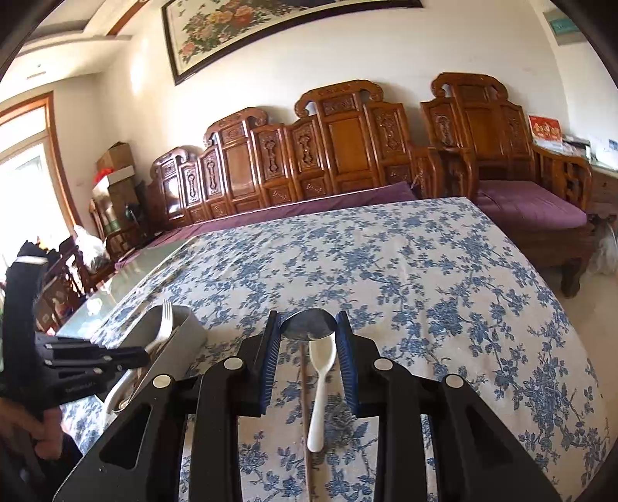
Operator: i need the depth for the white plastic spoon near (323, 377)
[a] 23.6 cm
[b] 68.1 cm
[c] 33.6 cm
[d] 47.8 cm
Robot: [a] 23.6 cm
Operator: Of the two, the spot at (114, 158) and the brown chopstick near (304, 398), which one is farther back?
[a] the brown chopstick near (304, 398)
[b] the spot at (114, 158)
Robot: [b] the spot at (114, 158)
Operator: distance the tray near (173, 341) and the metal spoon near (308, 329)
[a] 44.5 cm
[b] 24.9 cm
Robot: [b] 24.9 cm
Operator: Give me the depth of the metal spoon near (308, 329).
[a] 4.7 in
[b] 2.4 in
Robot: [a] 4.7 in
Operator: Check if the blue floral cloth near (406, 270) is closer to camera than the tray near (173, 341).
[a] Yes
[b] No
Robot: [b] No
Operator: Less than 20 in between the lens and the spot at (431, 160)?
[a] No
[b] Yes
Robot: [a] No
